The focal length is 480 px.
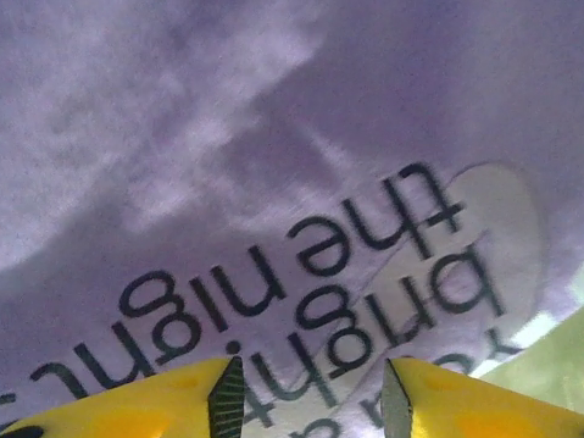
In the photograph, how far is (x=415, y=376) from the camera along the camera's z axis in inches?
3.21

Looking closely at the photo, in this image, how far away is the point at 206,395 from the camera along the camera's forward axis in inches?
3.02

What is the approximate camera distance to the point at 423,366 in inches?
3.34

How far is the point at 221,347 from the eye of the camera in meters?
0.103

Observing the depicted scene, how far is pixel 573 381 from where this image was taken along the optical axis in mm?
199

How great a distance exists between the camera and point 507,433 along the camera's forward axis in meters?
0.071

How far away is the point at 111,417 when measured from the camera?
7.3cm

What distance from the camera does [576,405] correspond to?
20.6 cm

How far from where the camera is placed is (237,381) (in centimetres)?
9.8
